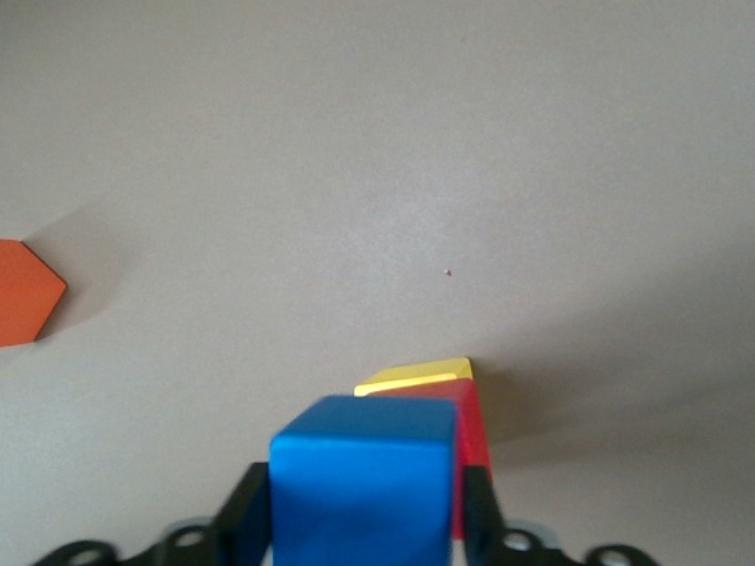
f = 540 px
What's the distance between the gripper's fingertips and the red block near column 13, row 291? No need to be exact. approximately 10 in
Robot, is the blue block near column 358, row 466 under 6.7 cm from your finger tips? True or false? true
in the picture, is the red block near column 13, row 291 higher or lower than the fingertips higher
